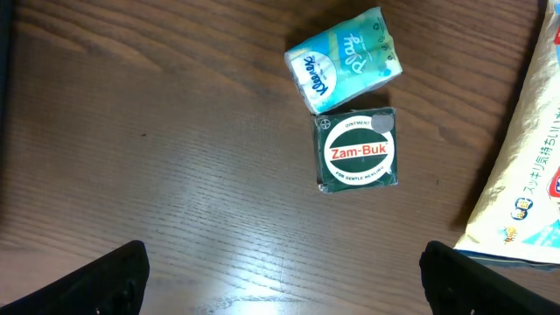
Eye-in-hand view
> Which way is the green Zam-Buk box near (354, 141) from the fingertips, left or right, and how far? Tell me briefly.
That's 6 centimetres to the right.
> how do i move the hand so it points straight at the teal tissue pack, left/right and up/down
Tell me briefly.
Translate 4 centimetres to the right and 4 centimetres up.
> The green Zam-Buk box: how far in front of the fingers, along the direction the hand points? Tell me briefly.
14 centimetres ahead.
> would 7.3 centimetres of forward travel leave the gripper short of the teal tissue pack
Return a boolean.
true
